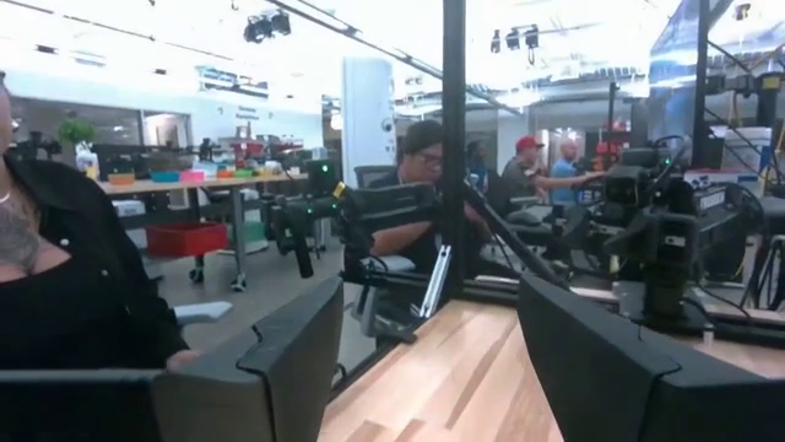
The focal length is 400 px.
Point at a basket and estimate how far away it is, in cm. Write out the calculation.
Pixel: (189, 238)
Edges: (186, 224), (189, 256)
Span in pixels = sqrt((189 - 186)^2 + (256 - 224)^2) = 32 px
Actual span: about 26.6 cm
Depth = focal length * actual span / span in pixels = 400 * 26.6 / 32 = 332.5 cm
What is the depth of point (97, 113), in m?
3.813
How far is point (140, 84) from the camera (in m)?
4.038
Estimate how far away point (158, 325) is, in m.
0.712
